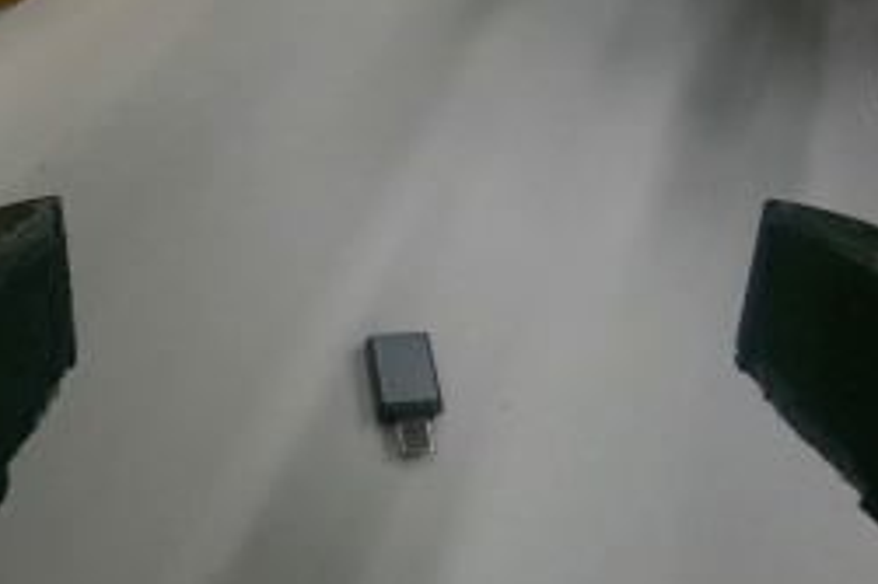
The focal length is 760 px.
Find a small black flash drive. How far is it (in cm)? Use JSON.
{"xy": [397, 351], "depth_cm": 17.1}
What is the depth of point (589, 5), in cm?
26.5
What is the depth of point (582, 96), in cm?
24.0
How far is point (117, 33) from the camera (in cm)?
22.4
